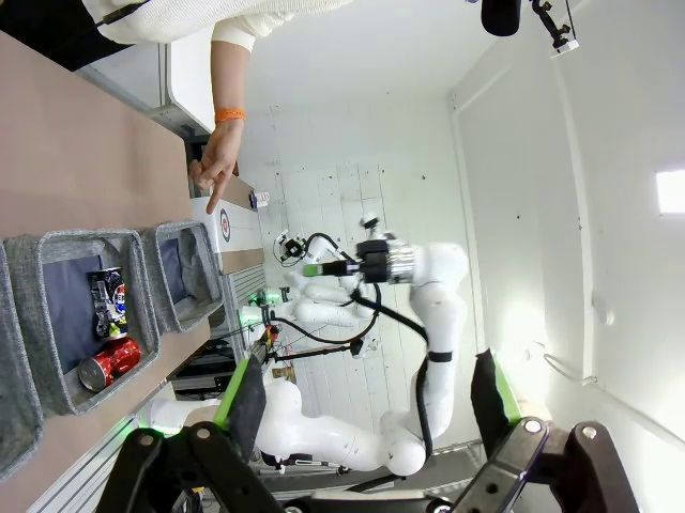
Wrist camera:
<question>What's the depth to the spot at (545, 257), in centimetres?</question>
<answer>Around 234.3cm</answer>
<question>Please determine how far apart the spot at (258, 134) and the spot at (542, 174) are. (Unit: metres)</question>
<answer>Around 2.470m</answer>
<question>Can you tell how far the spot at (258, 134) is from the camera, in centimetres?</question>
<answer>Around 342.0cm</answer>
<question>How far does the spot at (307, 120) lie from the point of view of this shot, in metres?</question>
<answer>Around 3.421m</answer>
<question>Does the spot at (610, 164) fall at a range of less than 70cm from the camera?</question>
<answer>No</answer>
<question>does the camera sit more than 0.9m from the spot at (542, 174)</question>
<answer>Yes</answer>
